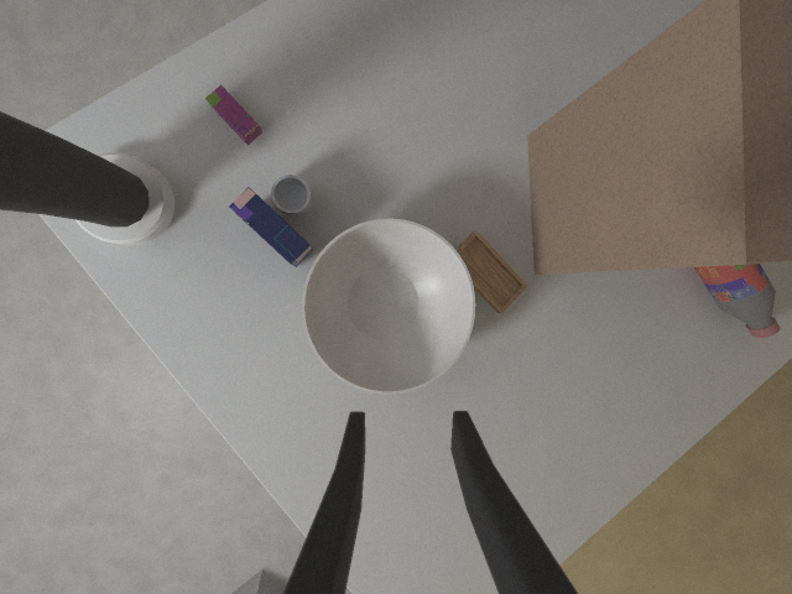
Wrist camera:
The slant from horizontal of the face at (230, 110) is 1 deg.
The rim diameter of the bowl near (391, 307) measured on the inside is 17.0 centimetres.
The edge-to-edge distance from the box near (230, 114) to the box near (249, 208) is 6.0 centimetres.
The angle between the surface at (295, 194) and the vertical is 90 deg.
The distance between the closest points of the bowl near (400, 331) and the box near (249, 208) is 1.2 centimetres.
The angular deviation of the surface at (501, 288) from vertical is 90 deg.
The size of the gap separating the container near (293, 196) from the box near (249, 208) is 0.6 centimetres.
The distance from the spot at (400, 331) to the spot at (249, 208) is 20.8 centimetres.
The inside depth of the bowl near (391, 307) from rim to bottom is 6.3 centimetres.
